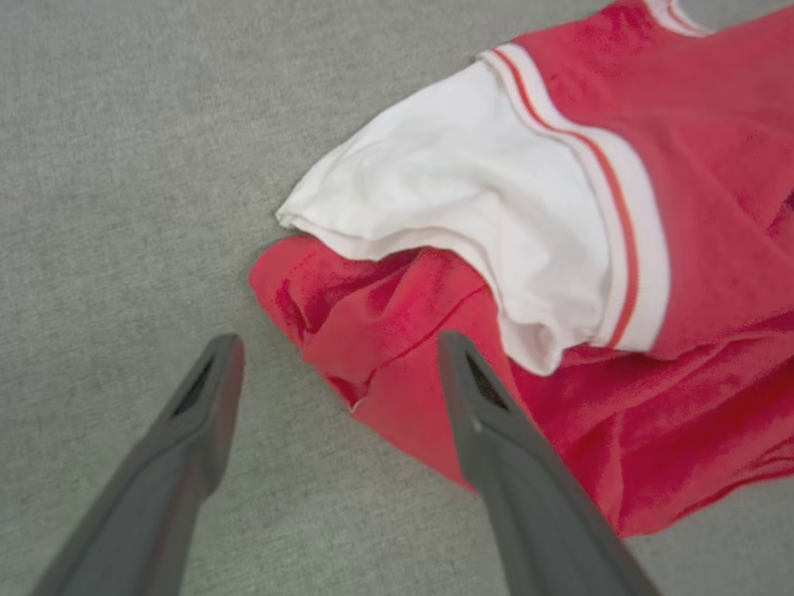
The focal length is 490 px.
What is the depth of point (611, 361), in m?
0.165
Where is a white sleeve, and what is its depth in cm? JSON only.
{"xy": [469, 188], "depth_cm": 15.7}
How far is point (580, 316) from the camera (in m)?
0.148
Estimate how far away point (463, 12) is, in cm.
22.8
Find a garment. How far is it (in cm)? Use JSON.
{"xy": [708, 219], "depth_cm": 14.2}
